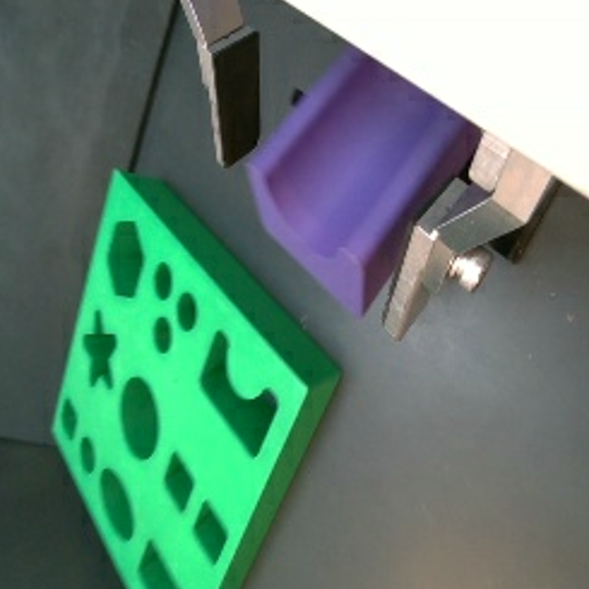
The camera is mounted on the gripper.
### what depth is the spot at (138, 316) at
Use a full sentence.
The distance between the lens and the spot at (138, 316) is 0.31 m.

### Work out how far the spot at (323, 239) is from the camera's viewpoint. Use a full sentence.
The z-distance from the camera to the spot at (323, 239) is 0.15 m.

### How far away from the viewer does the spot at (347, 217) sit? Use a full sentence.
The camera sees the spot at (347, 217) at a depth of 0.15 m.

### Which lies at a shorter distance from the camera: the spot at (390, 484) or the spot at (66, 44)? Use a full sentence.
Depth-wise, of the spot at (390, 484) and the spot at (66, 44), the nearer is the spot at (390, 484).

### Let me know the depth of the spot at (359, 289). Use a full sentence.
The range from the camera to the spot at (359, 289) is 0.14 m.

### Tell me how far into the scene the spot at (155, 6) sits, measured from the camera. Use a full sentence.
In this image, the depth of the spot at (155, 6) is roughly 0.34 m.

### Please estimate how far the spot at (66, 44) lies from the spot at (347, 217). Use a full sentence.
The vector from the spot at (66, 44) to the spot at (347, 217) has a length of 0.32 m.

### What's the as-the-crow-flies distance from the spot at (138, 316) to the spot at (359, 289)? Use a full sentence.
The distance from the spot at (138, 316) to the spot at (359, 289) is 0.23 m.

